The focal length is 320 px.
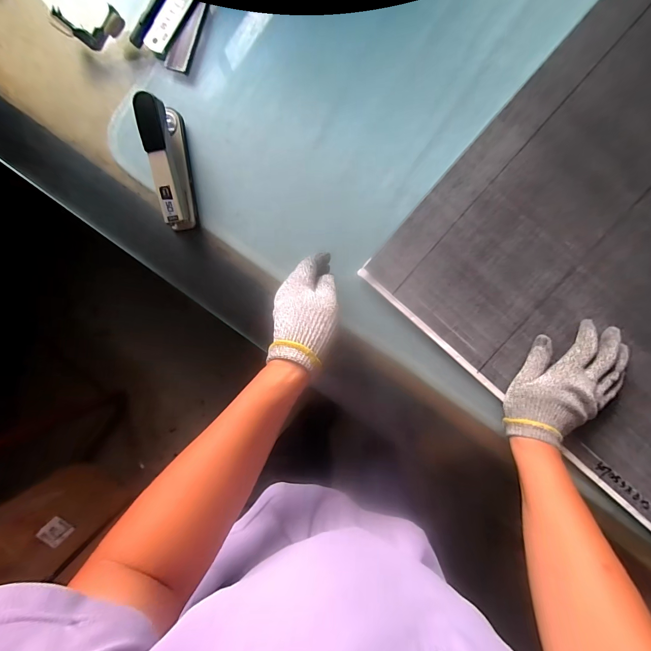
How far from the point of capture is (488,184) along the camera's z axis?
1.348 feet

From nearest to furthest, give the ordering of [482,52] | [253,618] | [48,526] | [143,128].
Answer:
[253,618]
[143,128]
[482,52]
[48,526]

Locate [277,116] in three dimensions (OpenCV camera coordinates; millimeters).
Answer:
(-64, -276, 424)

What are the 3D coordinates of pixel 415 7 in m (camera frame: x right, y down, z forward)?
(0.114, -0.404, 0.411)

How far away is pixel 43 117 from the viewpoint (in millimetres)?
437

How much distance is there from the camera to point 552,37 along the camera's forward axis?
399mm

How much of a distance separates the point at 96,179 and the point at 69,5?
0.246 metres

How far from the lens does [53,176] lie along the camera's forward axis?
0.436 m

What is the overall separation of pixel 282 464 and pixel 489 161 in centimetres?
54.8

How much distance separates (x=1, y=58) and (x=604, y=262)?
85.6 cm

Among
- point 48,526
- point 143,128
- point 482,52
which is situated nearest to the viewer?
point 143,128

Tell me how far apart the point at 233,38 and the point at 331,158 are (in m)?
0.208

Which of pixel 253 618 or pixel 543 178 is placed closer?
pixel 253 618

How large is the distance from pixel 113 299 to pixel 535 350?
1607 millimetres

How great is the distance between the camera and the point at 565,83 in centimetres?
40.3

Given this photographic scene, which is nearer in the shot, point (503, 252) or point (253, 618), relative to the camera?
point (253, 618)

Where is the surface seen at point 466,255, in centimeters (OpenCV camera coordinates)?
(18.0, -8.9, 41.6)

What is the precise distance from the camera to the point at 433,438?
1.694ft

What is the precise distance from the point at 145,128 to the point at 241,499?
0.417 m

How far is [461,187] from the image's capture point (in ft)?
1.356

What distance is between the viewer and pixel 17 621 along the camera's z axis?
167 mm

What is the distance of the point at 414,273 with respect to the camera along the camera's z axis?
0.414m
